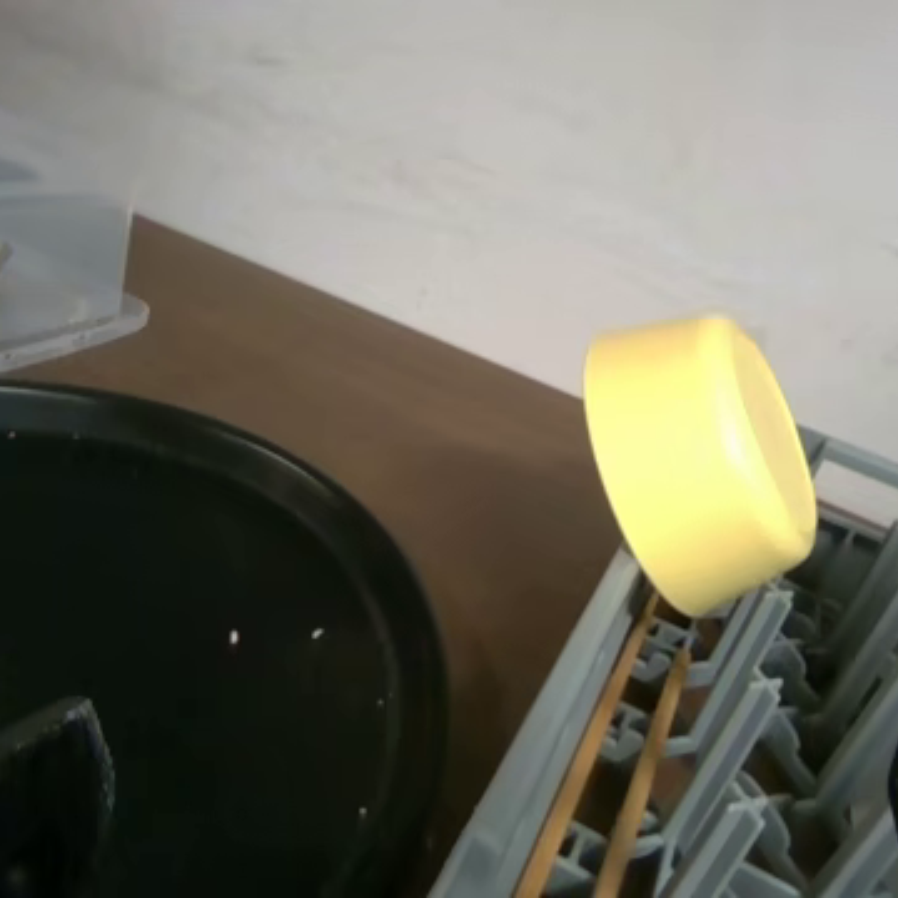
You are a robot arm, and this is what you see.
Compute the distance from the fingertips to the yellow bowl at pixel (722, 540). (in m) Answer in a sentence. I estimate 0.156 metres.
